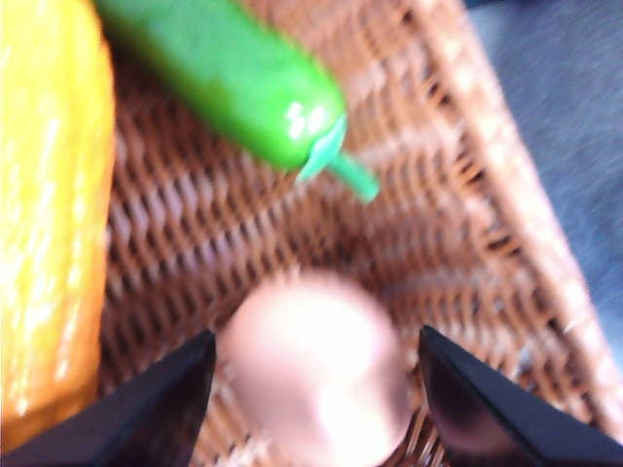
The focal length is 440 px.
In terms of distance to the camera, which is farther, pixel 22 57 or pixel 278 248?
pixel 278 248

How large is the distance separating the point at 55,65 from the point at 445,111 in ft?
0.294

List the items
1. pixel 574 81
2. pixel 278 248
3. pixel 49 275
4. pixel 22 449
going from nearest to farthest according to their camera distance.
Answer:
pixel 22 449
pixel 49 275
pixel 278 248
pixel 574 81

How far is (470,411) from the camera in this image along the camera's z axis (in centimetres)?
9.2

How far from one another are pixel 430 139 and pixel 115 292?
0.333ft

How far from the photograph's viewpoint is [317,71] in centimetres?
11.9

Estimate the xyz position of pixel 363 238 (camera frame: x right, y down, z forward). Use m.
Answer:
(0.013, 0.002, 0.148)

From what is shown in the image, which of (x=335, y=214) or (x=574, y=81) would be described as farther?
(x=574, y=81)

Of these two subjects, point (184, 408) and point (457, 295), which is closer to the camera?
point (184, 408)

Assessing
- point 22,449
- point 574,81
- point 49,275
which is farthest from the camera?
point 574,81

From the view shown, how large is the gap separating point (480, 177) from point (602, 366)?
5.9cm

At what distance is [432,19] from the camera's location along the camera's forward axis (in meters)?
0.108

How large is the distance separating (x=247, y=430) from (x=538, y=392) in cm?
8.9

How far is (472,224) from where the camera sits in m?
0.120

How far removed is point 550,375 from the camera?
12.3cm

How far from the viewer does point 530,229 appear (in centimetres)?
11.2

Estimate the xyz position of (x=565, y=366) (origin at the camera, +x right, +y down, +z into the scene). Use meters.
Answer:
(0.065, 0.036, 0.120)

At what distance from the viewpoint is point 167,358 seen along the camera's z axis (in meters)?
0.105

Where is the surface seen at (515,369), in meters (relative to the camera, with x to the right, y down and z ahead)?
(0.056, 0.040, 0.130)

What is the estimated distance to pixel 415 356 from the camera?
15.2 cm

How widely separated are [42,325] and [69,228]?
0.021 m

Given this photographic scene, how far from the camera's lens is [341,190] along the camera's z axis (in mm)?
145
